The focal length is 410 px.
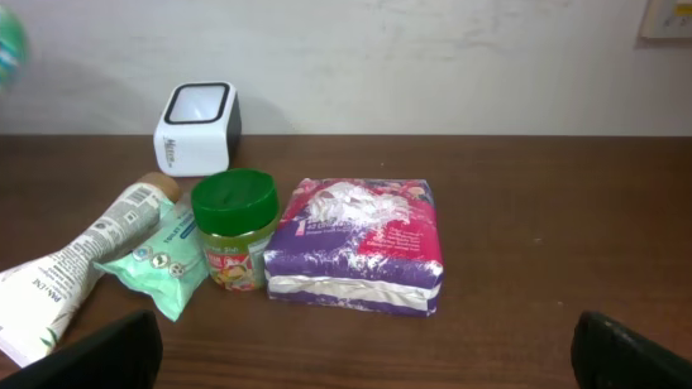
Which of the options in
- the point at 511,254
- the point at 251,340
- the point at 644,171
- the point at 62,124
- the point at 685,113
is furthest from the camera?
the point at 62,124

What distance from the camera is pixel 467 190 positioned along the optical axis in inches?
18.84

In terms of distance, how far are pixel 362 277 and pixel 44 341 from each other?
22.2 cm

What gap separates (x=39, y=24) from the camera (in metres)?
0.59

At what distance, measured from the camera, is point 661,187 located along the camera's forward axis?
18.29 inches

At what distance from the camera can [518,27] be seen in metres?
0.53

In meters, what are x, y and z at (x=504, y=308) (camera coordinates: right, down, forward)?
(0.125, 0.090, 0.320)

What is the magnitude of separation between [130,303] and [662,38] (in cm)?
69.0

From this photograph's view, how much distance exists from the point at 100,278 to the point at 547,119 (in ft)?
1.94

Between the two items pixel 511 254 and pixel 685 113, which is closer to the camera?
pixel 511 254

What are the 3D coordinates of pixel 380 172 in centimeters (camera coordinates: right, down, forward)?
(4.4, -2.9, 52.4)

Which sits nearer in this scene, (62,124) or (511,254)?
(511,254)

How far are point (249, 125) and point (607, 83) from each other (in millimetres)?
529

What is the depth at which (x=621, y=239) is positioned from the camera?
38.8cm

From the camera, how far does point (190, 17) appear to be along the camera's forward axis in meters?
0.56

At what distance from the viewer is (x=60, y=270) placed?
12.12 inches

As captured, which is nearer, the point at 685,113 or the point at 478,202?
the point at 478,202

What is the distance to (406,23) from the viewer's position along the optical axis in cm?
54.2

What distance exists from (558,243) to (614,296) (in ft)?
0.23

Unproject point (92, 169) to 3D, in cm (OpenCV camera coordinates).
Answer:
(-34.0, -3.4, 56.2)

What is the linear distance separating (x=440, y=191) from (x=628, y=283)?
20.5 centimetres

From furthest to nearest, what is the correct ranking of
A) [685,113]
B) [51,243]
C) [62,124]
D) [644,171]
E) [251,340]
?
1. [62,124]
2. [685,113]
3. [644,171]
4. [51,243]
5. [251,340]

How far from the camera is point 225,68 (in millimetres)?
598
